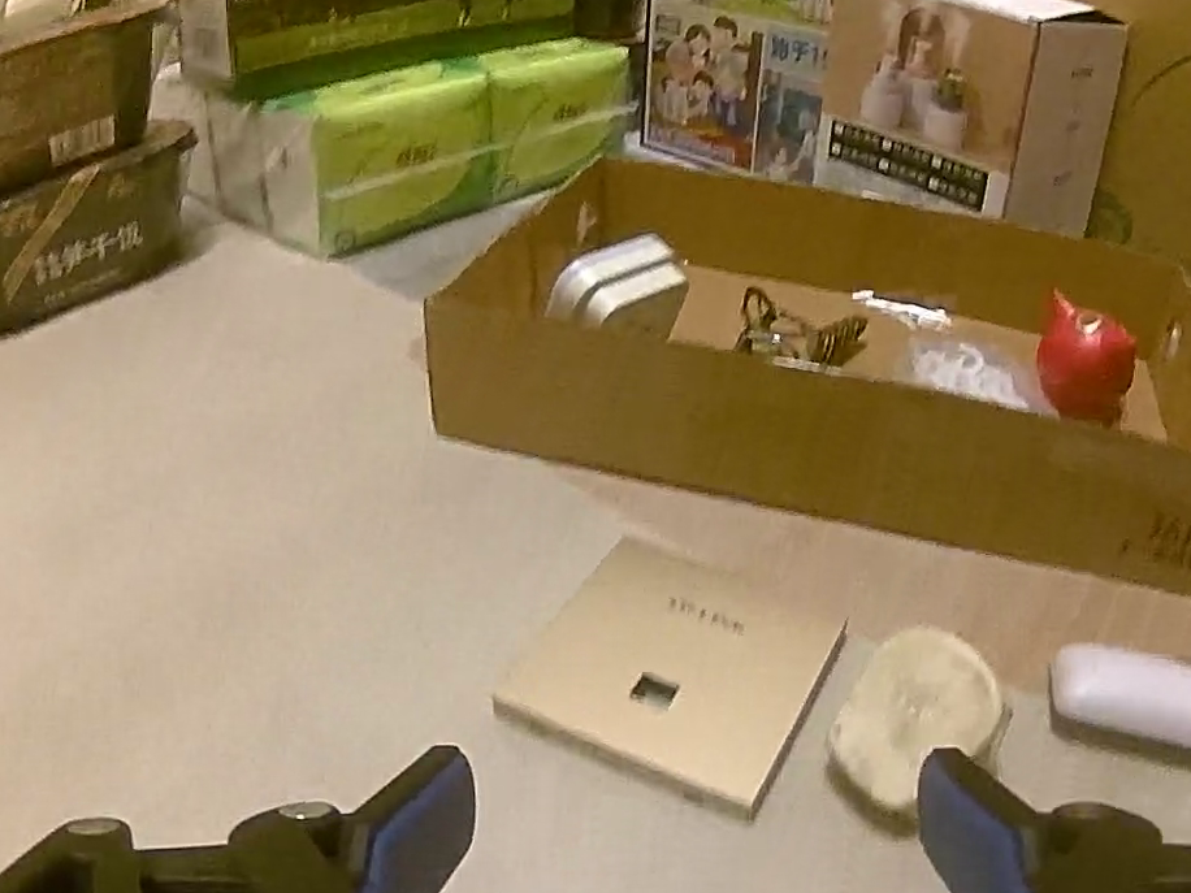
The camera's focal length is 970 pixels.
- Distance from the shallow cardboard tray at (x=831, y=447) to the white adapter at (x=616, y=291)? Roughly is fine. Answer in a sentence.
- The white adapter and the shallow cardboard tray sit about 5 inches from each other.
- Estimate the gold square panel's real width, not how big it looks in the image. Roughly is fine. Answer in a sentence.
- The estimated width of the gold square panel is 3 inches.
- Which is nearer in depth, the red toy or the cream plug? Answer in a sentence.
- Weighing the red toy against the cream plug for camera distance, the nearer is the cream plug.
- What's the depth to the white box? Roughly is fine. Answer in a sentence.
- From the lens, the white box is about 18 inches away.
